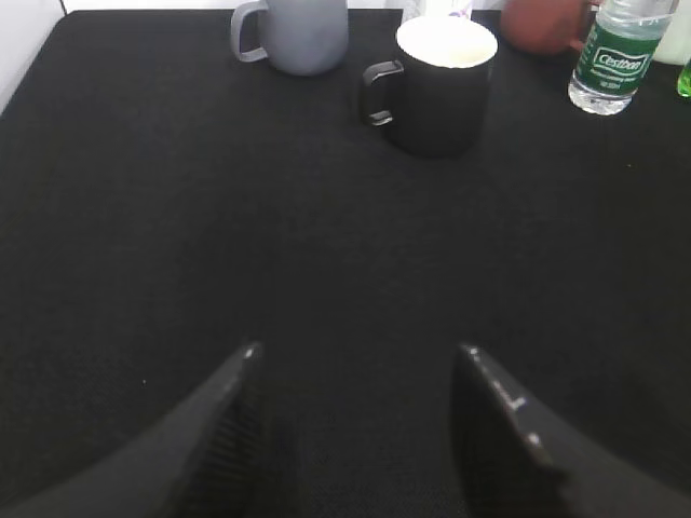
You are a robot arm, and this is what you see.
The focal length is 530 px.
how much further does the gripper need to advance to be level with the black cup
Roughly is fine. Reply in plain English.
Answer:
The black cup is 35 centimeters ahead.
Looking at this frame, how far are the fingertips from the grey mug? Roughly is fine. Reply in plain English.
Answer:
45 centimeters.
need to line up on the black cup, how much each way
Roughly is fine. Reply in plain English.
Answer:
Approximately 7 centimeters right and 1 centimeter up.
